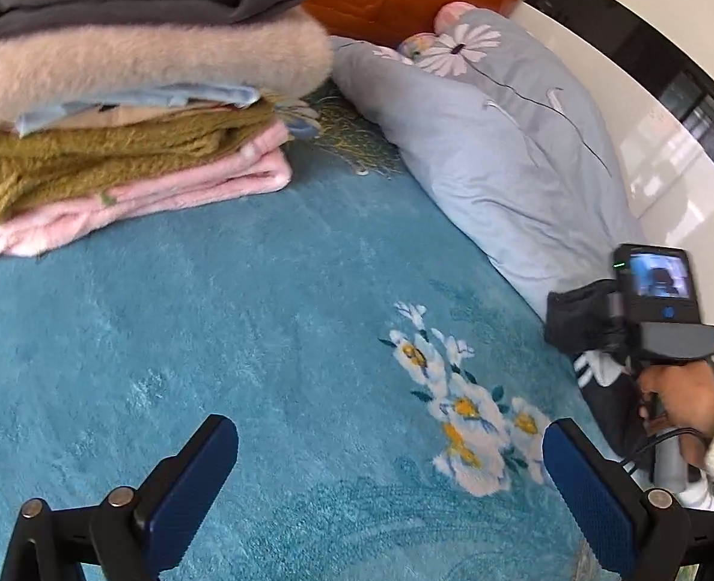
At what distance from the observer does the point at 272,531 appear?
174 mm

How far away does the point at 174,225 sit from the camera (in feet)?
0.912

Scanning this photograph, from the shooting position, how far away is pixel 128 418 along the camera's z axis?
177 millimetres

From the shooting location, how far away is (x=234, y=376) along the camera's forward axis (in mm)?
226

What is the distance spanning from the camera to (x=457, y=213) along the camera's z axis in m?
0.490

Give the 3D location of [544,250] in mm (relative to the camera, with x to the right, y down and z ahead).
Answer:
(268, -59, 482)

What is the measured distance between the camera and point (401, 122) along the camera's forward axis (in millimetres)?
537

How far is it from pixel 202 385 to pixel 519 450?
26.8 cm

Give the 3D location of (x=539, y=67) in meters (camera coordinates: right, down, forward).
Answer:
(0.449, -0.576, 0.733)

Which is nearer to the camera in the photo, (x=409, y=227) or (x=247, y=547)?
(x=247, y=547)

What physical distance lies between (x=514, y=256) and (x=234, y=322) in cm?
37.6

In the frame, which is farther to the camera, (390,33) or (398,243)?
(390,33)

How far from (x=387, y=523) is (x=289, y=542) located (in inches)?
2.60

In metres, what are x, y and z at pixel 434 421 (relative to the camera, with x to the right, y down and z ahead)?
(0.060, 0.103, 0.274)

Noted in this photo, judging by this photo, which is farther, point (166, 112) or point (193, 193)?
point (193, 193)

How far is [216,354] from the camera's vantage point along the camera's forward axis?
230 mm

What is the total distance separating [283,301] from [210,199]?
120mm

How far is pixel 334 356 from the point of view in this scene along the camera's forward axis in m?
0.273

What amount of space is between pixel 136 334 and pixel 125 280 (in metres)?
0.045

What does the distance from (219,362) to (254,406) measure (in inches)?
1.43

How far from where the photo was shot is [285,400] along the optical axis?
232 millimetres

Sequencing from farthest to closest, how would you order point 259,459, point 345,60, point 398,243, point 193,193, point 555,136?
point 555,136
point 345,60
point 398,243
point 193,193
point 259,459

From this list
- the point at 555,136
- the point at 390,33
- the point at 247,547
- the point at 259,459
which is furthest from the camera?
the point at 390,33
